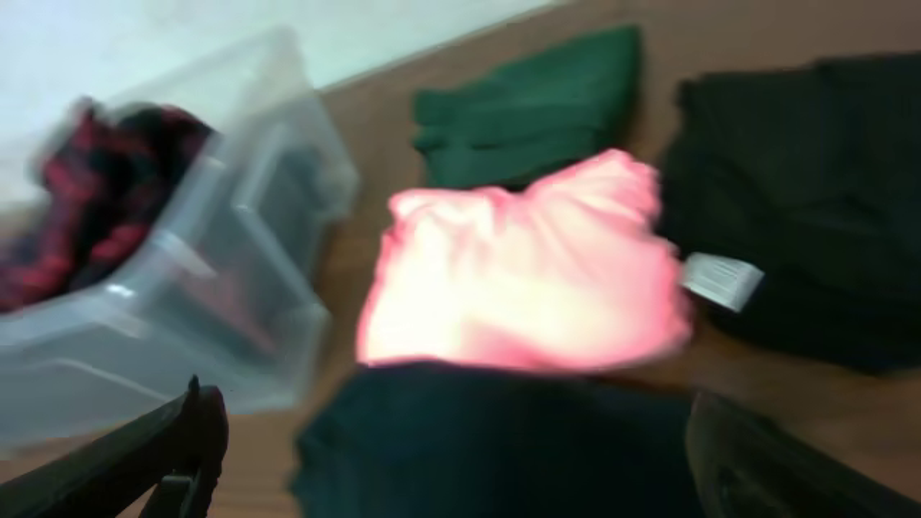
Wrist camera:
vertical aim offset for the black garment seen at [792, 167], gripper frame: Up: 0.02 m
gripper advance to level with the black garment seen at [792, 167]: 0.14 m
the black garment seen at [792, 167] side relative to gripper (left/right): Right
